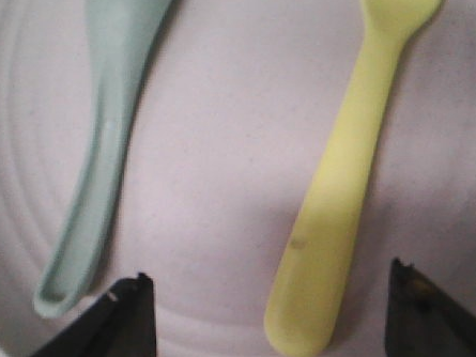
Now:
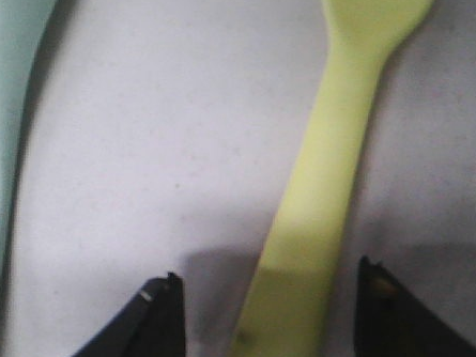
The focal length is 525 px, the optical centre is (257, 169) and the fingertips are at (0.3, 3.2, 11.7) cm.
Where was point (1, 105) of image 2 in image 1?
[126, 73]
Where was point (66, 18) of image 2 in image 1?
[176, 13]
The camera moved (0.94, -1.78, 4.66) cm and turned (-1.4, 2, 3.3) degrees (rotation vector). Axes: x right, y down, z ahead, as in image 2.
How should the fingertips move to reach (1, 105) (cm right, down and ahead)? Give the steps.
Match in image 1: (126, 73)
Lens distortion: small
Without the rotation = (126, 73) rotated by (1.4, -2, -3.3) degrees = (100, 67)
Shift in x = 100 - 1 = 99 px
Pixels from centre = 100 - 257 = -157 px
Depth = (focal length * move right - pixels from centre * move ahead) / shift = (525 * 0.94 - (-157) * 4.66) / 99 = (493.5 - (-731.62)) / 99 = 1225.12 / 99 = 12.4 cm
Right of the camera = (x - centre x) * depth / focal length = (1 - 257) * 12.4 / 525 = -6.0 cm
Down from the camera = (y - centre y) * depth / focal length = (105 - 169) * 12.4 / 525 = -1.5 cm
From the fingertips = (right, down, depth) - fingertips = (-6.0, -1.5, 12.4) - (0.3, 3.2, 11.7) = (-6.3, -4.7, 0.7) cm
Between the fingers? no
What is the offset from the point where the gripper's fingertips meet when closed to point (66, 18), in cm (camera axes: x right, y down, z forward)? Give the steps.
Match in image 1: (176, 13)
Lens distortion: small
Without the rotation = (176, 13) rotated by (1.4, -2, -3.3) degrees = (147, 3)
Shift in x = 147 - 66 = 81 px
Pixels from centre = 147 - 257 = -110 px
Depth = (focal length * move right - pixels from centre * move ahead) / shift = (525 * 0.94 - (-110) * 4.66) / 81 = (493.5 - (-512.6)) / 81 = 1006.1 / 81 = 12.4 cm
Right of the camera = (x - centre x) * depth / focal length = (66 - 257) * 12.4 / 525 = -4.5 cm
Down from the camera = (y - centre y) * depth / focal length = (18 - 169) * 12.4 / 525 = -3.6 cm
From the fingertips = (right, down, depth) - fingertips = (-4.5, -3.6, 12.4) - (0.3, 3.2, 11.7) = (-4.8, -6.8, 0.7) cm
Between the fingers? no
